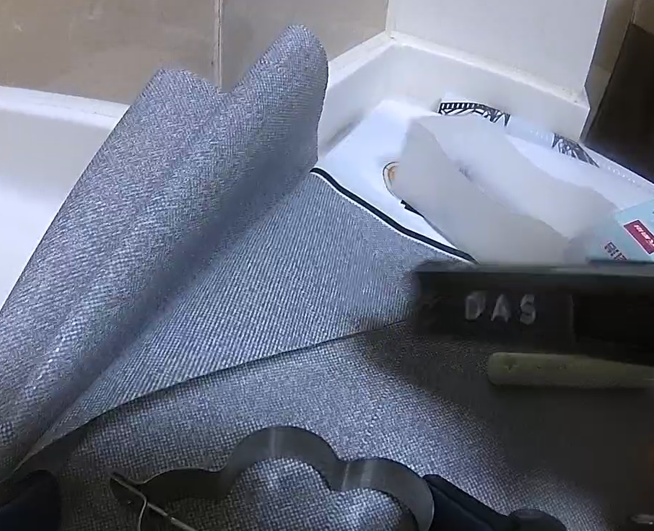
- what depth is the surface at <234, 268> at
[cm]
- 18.6 centimetres
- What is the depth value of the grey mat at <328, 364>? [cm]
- 18.2 centimetres
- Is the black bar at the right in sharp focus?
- No, the black bar looks somewhat blurry.
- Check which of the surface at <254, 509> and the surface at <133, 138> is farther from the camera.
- the surface at <133, 138>
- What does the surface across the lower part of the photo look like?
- It is covered with a grey, woven-looking material.
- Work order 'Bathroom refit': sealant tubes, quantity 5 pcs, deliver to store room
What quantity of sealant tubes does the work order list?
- The work order lists 5 pcs of sealant tubes.
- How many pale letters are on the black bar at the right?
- Three letters
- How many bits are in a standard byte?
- Eight bits
